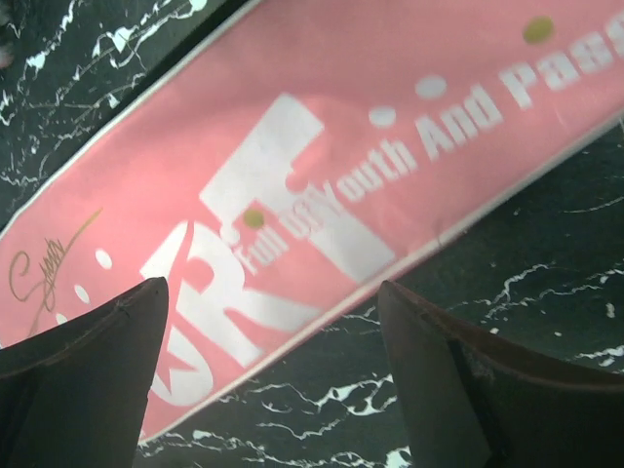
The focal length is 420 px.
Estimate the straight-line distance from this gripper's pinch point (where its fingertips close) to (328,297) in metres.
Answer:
0.120

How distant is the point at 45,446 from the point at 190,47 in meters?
0.268

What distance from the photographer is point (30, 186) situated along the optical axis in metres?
0.405

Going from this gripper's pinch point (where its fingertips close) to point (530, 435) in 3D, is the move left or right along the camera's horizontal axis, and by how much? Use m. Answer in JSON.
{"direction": "right", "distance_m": 0.046}

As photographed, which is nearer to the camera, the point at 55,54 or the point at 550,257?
the point at 550,257

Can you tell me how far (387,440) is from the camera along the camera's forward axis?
0.297m

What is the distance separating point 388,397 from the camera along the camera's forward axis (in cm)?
28.7

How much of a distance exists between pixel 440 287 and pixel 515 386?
19.0 centimetres

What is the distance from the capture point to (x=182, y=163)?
24.9 cm

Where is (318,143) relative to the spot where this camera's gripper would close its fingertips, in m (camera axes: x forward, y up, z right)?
(0.077, 0.067, 0.017)

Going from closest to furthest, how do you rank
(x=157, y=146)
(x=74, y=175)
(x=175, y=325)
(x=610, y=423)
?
(x=610, y=423), (x=157, y=146), (x=74, y=175), (x=175, y=325)

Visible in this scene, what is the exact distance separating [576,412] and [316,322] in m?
0.228

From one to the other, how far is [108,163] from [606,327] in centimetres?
29.6

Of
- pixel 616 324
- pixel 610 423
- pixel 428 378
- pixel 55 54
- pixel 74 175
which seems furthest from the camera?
pixel 55 54

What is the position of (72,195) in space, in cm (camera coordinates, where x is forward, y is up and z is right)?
(28.9, 2.8, -17.2)

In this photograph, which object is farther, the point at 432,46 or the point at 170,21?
the point at 170,21

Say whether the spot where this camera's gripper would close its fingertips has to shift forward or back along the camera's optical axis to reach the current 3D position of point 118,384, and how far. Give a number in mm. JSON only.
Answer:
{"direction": "back", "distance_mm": 48}

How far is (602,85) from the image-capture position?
0.187 m

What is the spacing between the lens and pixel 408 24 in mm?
203

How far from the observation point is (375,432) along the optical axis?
0.300 meters

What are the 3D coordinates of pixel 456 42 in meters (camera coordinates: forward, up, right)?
(0.200, 0.088, 0.066)

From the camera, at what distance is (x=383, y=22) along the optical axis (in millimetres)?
204

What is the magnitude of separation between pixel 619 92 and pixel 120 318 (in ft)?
0.694

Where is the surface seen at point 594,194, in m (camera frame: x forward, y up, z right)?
(0.207, 0.018, 0.131)

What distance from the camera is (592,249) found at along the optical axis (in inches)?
8.40

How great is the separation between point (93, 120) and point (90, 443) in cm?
32.0
